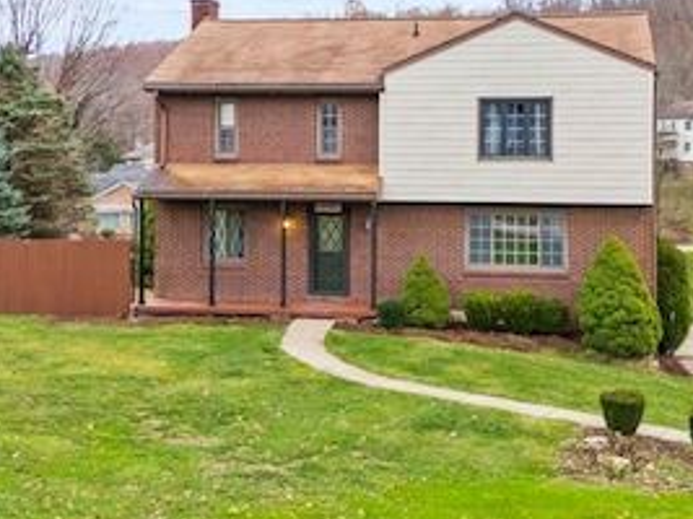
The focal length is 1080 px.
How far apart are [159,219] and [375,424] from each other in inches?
445

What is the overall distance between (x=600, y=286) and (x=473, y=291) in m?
2.84

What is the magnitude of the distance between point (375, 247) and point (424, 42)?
5.29m

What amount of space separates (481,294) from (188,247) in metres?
6.51

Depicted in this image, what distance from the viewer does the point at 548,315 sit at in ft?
72.4

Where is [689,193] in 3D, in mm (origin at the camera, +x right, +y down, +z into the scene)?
(21597, -4208, 67739)

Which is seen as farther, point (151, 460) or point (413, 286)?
point (413, 286)

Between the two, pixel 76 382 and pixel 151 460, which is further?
pixel 76 382

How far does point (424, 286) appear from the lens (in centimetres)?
2212

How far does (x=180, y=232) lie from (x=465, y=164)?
6.44 m

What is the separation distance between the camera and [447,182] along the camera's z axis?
22.8 m

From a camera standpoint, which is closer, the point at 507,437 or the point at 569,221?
the point at 507,437

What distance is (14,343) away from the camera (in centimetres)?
1915

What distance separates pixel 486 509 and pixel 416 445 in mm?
2472

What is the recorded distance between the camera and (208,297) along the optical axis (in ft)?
78.1

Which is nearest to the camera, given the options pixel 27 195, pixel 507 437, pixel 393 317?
pixel 507 437

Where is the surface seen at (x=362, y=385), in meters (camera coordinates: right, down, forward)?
(0.24, 1.86, 16.57)

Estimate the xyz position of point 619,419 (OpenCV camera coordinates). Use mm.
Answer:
(3401, 1963, 13710)

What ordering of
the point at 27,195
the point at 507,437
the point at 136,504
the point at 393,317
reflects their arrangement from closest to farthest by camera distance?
the point at 136,504 < the point at 507,437 < the point at 393,317 < the point at 27,195

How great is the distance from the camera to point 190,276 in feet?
78.9

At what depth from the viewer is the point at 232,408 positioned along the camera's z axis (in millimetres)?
14775

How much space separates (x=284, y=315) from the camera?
22838mm

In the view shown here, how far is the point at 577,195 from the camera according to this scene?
878 inches
